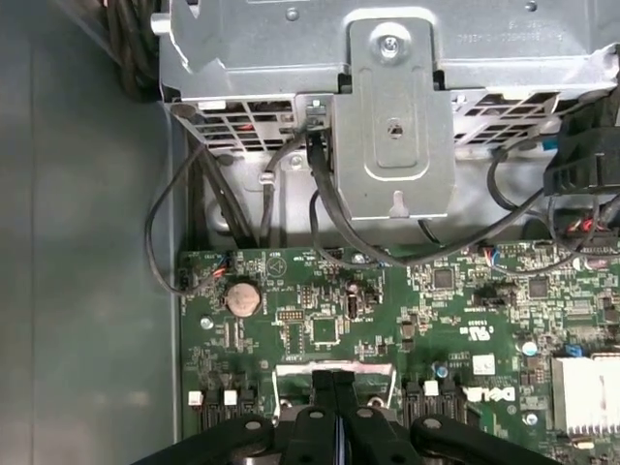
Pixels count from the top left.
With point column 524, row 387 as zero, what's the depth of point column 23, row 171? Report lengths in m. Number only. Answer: -0.118
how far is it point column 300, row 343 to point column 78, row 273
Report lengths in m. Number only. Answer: 0.134
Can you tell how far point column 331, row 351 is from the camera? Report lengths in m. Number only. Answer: 0.234
